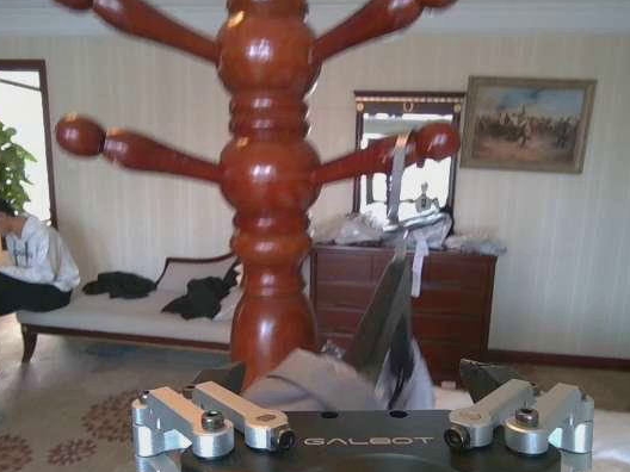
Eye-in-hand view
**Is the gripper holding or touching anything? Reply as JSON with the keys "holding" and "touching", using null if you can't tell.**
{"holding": null, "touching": null}

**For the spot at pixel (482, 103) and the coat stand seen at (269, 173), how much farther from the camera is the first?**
2.87 meters.

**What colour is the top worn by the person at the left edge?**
White or very light grey

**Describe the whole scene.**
A turned wooden post with knobbed arms stands in front of the robot's gripper, in a room with light striped walls. Behind it are a chest of drawers with a mirror and cloth items on top, a framed painting, and a long upholstered seat with dark clothes on it. A person sits at the left end of the seat, near a green plant.

